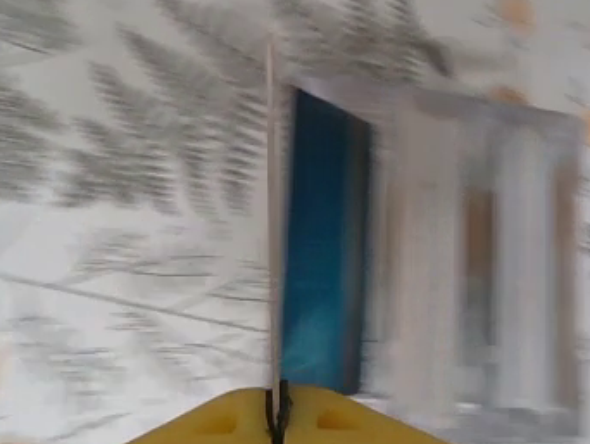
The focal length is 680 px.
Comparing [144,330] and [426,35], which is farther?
[426,35]

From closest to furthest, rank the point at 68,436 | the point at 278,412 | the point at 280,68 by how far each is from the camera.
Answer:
the point at 278,412 → the point at 68,436 → the point at 280,68

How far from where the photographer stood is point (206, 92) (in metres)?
0.25

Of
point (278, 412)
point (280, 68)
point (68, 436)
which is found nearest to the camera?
point (278, 412)

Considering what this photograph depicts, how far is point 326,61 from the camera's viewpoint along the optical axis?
257 millimetres

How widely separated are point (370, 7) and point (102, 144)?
0.12 m

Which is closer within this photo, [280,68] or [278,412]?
[278,412]

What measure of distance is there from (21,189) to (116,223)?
36 millimetres

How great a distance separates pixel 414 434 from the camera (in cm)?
7.8

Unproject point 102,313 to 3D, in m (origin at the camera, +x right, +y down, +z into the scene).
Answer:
(-0.067, 0.032, 0.236)

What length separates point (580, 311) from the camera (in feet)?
0.87

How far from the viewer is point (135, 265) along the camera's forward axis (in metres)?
0.24

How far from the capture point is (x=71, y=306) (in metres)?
0.23

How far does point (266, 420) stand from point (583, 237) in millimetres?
221

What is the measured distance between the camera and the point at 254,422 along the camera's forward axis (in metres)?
0.08

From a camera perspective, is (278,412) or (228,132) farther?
(228,132)

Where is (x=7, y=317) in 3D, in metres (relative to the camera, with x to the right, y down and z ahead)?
(-0.099, 0.032, 0.230)

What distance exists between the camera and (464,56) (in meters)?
0.27

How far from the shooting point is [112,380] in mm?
235

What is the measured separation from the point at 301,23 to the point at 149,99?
66 mm

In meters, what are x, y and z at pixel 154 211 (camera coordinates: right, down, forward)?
(-0.051, -0.004, 0.242)

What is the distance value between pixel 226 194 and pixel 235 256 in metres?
0.02

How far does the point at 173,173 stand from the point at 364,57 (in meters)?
0.09
